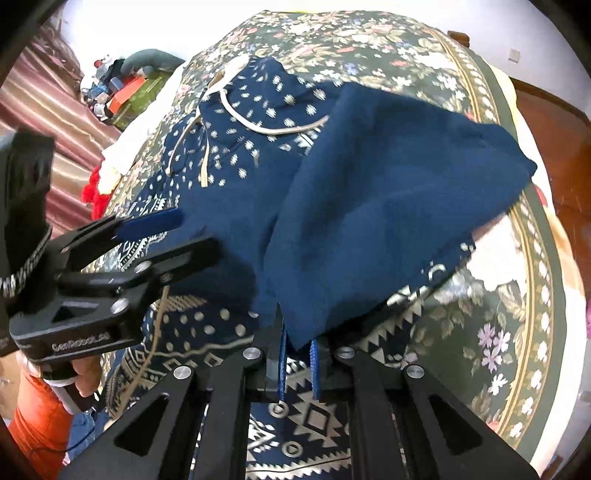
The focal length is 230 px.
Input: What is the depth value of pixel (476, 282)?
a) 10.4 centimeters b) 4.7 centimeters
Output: a)
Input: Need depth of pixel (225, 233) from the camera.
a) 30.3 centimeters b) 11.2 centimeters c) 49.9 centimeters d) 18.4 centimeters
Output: d)
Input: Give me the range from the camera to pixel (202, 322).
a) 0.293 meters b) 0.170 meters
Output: b)
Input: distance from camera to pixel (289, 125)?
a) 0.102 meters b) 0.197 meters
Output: b)
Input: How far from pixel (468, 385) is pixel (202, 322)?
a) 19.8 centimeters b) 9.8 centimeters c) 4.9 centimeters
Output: a)
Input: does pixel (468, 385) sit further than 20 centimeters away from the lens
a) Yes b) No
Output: b)
